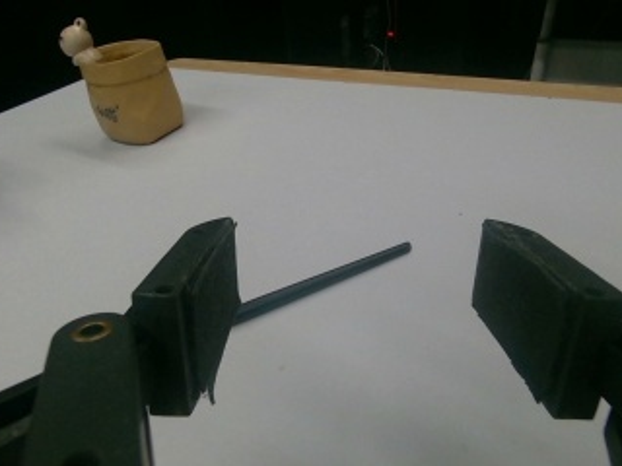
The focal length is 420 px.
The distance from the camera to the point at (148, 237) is 275 millimeters.
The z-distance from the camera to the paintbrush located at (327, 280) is 218 millimeters.
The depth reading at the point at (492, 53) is 1646 millimeters.
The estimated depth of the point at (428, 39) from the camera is 1724 millimeters.
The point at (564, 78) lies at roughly 1445 millimeters from the camera.
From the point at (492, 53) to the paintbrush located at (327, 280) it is 1757 millimeters.
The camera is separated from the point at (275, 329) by 200 millimeters.
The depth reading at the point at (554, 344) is 72 millimeters.
